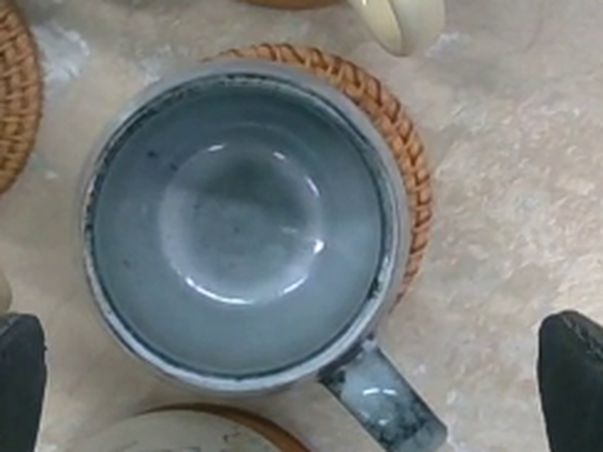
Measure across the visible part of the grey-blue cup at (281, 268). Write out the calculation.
Actual span ≈ 8.0 cm
Edges: (95, 300), (409, 247)
Span in pixels = sqrt((409 - 95)^2 + (300 - 247)^2) = 318 px
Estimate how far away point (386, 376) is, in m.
0.26
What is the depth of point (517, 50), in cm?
33.8
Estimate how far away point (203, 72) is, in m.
0.24
